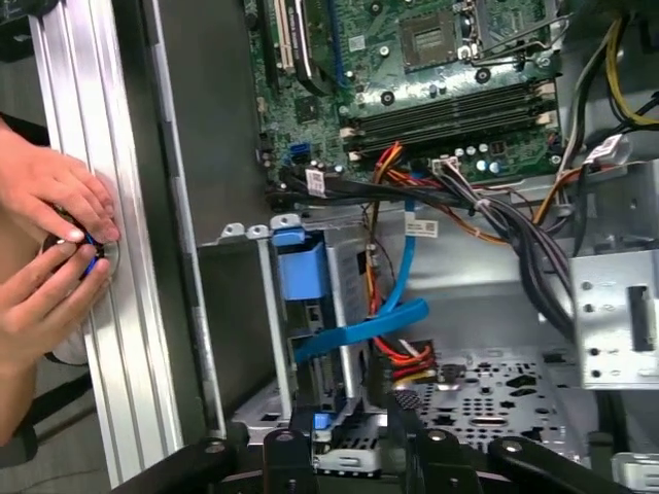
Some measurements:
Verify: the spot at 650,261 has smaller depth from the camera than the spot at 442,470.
No
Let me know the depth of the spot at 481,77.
314 millimetres
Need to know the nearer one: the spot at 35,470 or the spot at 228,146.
The spot at 228,146
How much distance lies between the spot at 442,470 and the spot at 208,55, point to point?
307 millimetres
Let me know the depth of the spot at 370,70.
342 millimetres
